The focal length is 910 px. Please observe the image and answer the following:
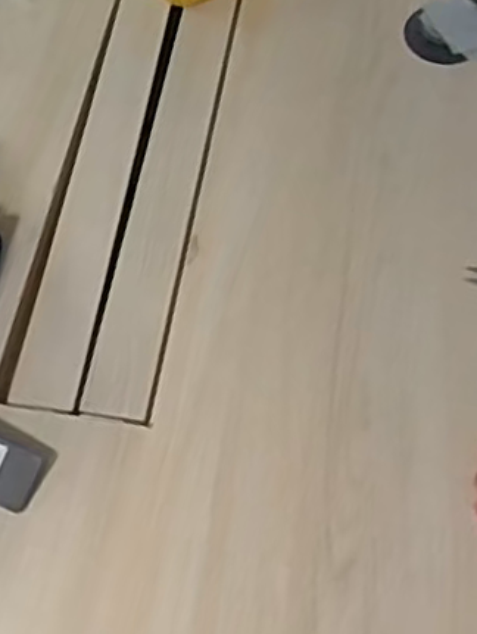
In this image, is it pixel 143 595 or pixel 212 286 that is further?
pixel 212 286

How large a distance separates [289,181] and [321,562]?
34.3 cm

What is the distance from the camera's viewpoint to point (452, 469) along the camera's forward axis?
0.766m

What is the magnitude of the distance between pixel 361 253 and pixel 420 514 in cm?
23.4

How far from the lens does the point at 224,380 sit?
2.610ft

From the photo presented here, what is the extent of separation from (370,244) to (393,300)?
6.0 cm

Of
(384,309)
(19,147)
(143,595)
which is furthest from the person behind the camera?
(19,147)

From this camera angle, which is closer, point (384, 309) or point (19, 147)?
point (384, 309)

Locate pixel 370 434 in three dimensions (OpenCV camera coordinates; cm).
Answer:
(10.9, 9.5, 77.8)

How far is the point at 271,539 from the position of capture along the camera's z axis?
2.473 ft

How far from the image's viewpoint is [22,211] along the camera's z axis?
2.937 ft

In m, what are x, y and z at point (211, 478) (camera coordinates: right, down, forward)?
(-0.023, 0.130, 0.771)

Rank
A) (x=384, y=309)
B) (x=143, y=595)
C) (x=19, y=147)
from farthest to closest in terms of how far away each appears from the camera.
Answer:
(x=19, y=147) > (x=384, y=309) > (x=143, y=595)

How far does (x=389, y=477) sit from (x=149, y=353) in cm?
23.9

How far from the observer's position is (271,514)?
76.0cm

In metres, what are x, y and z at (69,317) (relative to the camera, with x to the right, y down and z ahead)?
(-0.158, -0.001, 0.855)

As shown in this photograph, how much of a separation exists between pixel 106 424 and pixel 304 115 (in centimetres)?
36.7

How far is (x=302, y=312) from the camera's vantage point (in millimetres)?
813

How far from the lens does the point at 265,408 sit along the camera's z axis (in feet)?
2.567

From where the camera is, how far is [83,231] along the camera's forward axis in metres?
0.893

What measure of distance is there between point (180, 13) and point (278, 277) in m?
0.356

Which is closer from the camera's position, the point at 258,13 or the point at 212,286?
the point at 212,286

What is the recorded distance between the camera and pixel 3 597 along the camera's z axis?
2.463 ft
